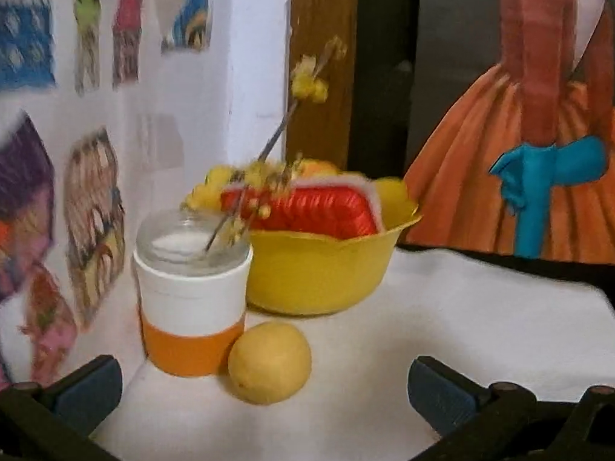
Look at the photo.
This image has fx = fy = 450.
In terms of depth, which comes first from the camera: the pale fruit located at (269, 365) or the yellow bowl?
The pale fruit

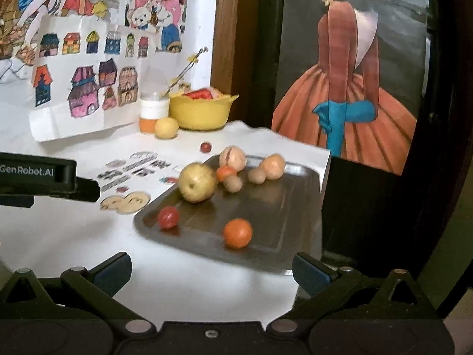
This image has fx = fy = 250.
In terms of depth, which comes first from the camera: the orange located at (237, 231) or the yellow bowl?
The orange

